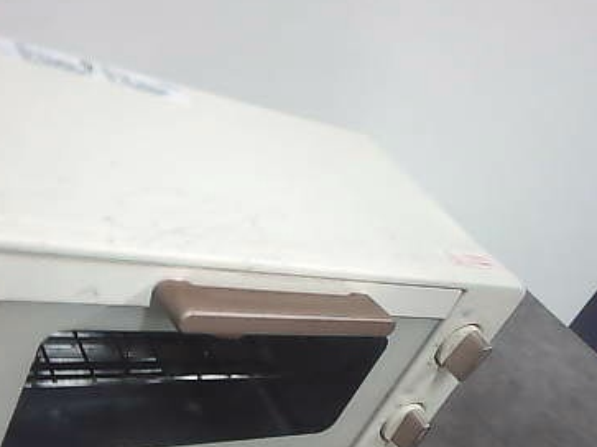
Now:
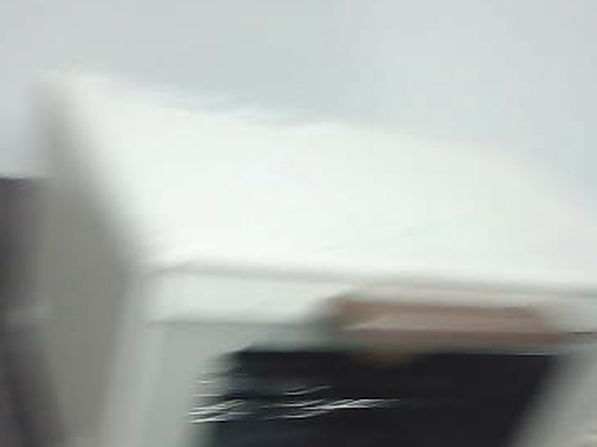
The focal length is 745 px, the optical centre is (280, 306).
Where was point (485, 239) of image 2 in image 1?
[317, 227]
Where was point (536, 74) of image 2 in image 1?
[392, 54]
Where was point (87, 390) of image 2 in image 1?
out of view
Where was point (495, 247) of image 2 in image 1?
[325, 236]
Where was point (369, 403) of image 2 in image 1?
[198, 379]
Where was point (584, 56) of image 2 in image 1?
[437, 41]
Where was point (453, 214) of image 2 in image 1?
[290, 200]
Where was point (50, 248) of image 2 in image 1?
out of view
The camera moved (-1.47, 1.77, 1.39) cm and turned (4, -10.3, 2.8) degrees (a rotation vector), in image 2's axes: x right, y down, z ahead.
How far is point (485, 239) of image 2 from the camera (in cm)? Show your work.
Match in image 1: (317, 227)
Lens distortion: small
Without the rotation = (317, 227) rotated by (-4, 10.3, -2.8) degrees = (451, 273)
Disparity in x = 451 − 485 = -34 px
Pixels from centre = 451 − 280 = 171 px
Depth = (focal length × move right − pixels from centre × move ahead) / disparity = (745 × (-1.47) − 171 × 1.39) / (-34) = (-1095.15 − 237.69) / (-34) = -1332.84 / (-34) = 39.2 cm
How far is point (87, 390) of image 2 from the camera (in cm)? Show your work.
Match in image 1: out of view, so can't triangulate
Estimated depth ≈ 35.5 cm
